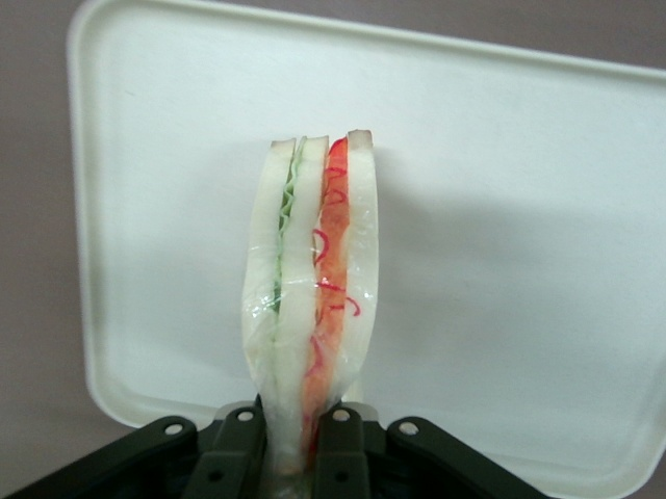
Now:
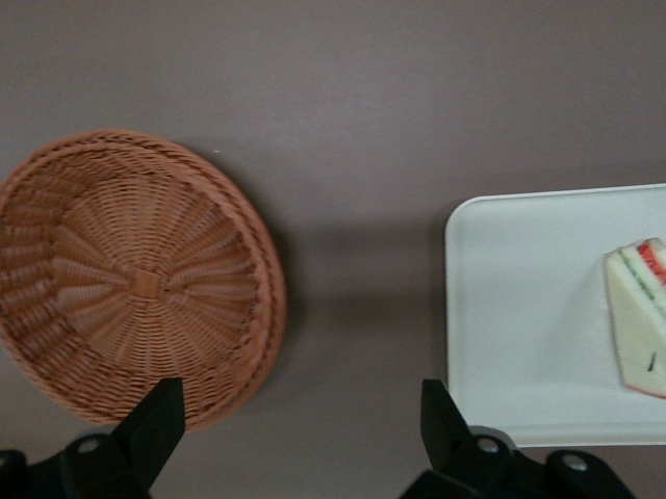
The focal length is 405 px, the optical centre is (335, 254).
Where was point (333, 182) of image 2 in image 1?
out of view
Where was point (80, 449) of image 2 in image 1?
on the gripper
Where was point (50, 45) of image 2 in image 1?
out of view
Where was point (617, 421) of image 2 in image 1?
hidden
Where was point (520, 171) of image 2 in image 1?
out of view
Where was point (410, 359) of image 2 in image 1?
[42, 275]
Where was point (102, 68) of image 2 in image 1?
out of view
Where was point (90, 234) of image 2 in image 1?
out of view
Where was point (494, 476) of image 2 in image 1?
on the gripper
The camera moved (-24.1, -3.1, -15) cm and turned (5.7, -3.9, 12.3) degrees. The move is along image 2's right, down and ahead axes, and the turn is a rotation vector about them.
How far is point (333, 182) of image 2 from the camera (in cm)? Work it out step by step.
Same point in image 1: out of view, so can't triangulate
Depth by eye ≈ 38.6 cm
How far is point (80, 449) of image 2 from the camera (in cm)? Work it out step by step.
Same point in image 1: it moves with the camera, so can't triangulate
Depth by eye ≈ 10.1 cm
